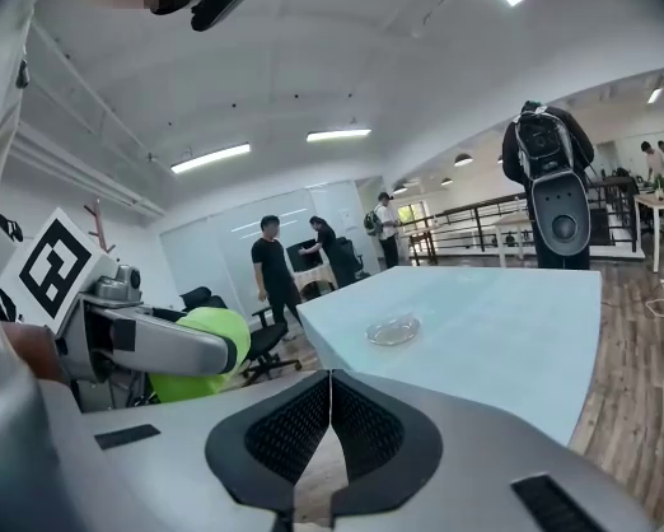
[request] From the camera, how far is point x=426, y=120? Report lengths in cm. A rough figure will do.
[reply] 280 centimeters
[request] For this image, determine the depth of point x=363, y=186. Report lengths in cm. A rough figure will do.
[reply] 413 centimeters
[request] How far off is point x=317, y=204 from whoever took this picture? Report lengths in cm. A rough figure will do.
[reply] 371 centimeters
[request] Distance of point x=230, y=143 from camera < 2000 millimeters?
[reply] no
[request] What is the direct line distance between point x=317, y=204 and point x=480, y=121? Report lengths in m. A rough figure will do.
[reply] 3.13 meters
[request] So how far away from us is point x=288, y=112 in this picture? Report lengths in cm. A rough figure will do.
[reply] 279 centimeters
